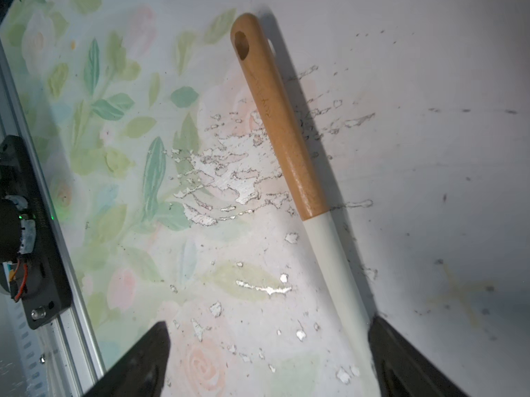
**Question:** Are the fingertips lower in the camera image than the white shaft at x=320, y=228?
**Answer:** Yes.

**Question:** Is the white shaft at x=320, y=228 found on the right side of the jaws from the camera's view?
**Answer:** Yes.

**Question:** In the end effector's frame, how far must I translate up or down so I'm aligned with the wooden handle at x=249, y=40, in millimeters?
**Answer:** 103 mm up.

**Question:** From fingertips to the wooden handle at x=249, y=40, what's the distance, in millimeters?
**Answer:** 145 mm.

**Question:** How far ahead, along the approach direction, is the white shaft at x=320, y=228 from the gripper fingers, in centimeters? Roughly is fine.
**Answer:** 5 cm.

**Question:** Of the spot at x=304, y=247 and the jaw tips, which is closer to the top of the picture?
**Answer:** The spot at x=304, y=247.

